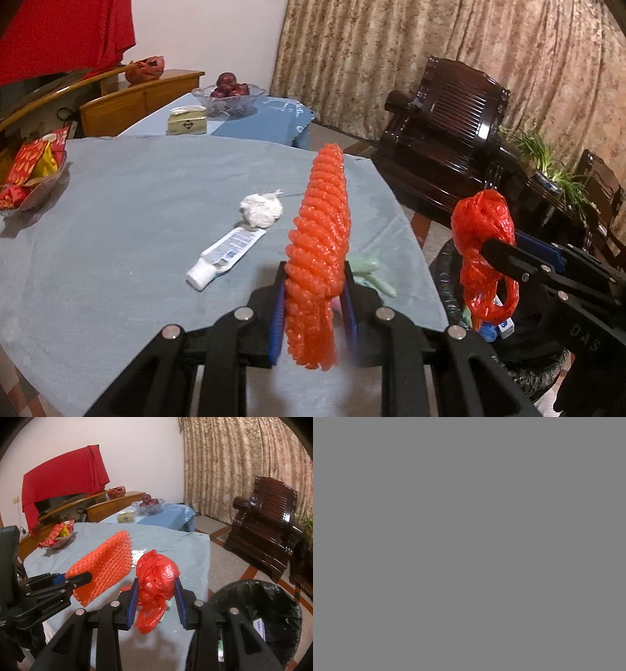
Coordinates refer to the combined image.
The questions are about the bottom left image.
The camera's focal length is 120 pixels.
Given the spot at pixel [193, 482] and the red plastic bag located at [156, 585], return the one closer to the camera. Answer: The red plastic bag located at [156, 585]
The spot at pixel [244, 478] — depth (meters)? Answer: 1.255 meters
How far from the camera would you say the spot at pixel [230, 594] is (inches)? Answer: 10.5 inches
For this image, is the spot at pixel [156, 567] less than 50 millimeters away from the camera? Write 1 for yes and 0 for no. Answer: 0
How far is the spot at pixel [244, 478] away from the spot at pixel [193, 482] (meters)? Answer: 1.102 meters
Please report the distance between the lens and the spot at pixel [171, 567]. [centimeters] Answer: 12.4 centimeters
